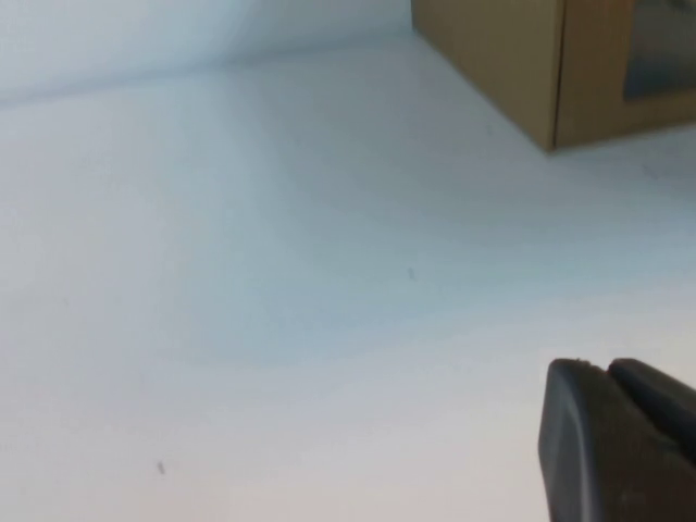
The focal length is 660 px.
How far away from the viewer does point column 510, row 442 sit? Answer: Roughly 10.8 in from the viewpoint.
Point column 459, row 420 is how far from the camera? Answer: Maybe 11.3 in.
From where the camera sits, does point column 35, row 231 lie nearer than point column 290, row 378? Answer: nope
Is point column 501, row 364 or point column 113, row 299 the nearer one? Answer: Point column 501, row 364, it seems.
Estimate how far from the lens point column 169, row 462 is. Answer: It's roughly 11.3 in from the lens.
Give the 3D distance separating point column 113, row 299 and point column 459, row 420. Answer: About 8.5 in, straight-line.
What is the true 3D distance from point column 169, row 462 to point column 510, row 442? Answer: That's roughly 5.7 in.
